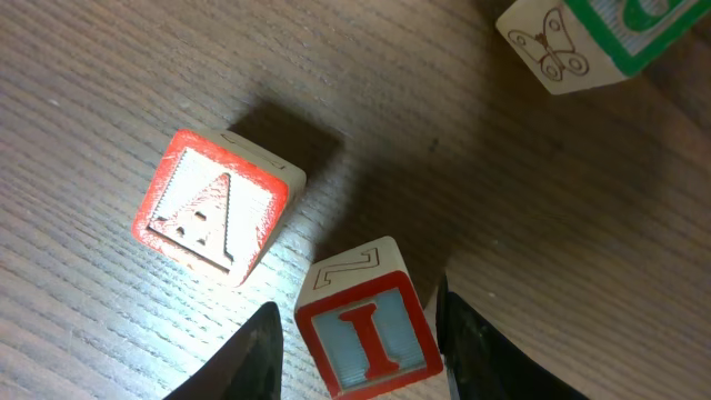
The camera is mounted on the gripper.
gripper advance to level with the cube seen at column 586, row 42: 1.6 centimeters
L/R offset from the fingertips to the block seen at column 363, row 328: right by 0.3 centimeters
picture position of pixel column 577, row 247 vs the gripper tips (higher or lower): higher
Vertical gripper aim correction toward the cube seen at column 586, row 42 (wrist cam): up
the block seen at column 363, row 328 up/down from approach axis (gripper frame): up by 0.6 centimeters
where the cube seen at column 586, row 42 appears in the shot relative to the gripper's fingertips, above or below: above
